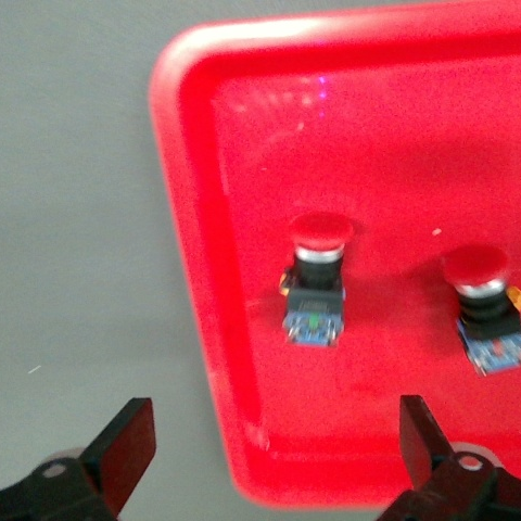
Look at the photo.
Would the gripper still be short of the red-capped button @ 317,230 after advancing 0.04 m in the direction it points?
yes
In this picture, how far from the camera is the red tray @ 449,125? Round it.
approx. 0.23 m
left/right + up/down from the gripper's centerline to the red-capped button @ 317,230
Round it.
0.02 m right, 0.07 m up
